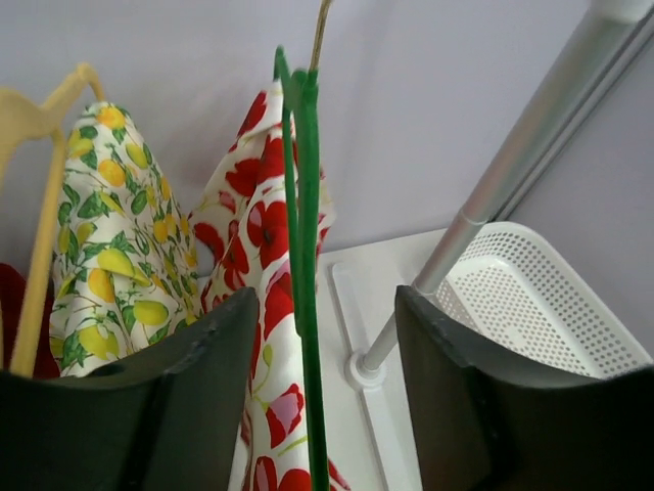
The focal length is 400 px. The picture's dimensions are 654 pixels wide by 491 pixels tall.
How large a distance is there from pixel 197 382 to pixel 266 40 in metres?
0.353

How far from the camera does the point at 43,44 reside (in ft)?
0.978

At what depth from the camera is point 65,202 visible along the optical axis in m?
0.235

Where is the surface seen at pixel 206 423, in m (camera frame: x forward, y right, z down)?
(0.088, -0.026, 0.039)

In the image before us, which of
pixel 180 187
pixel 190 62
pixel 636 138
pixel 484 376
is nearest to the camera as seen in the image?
pixel 484 376

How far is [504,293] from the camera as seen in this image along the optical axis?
69.1 centimetres

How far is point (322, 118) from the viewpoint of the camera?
45.5 centimetres

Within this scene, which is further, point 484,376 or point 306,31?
point 306,31

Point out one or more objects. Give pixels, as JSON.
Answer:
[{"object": "yellow hanger", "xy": [40, 235]}, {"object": "skirt", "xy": [261, 225]}, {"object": "lemon-print garment", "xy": [112, 235]}]

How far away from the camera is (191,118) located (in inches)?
15.51

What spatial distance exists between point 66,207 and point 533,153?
0.926ft

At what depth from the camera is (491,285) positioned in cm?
69.5

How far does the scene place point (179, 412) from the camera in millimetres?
72

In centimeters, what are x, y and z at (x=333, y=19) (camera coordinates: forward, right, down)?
(36.6, 1.1, -21.2)

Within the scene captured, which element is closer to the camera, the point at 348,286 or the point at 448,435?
the point at 448,435

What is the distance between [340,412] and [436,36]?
0.476 m

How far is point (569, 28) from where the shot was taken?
1.583ft

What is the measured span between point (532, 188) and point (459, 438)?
75.4cm
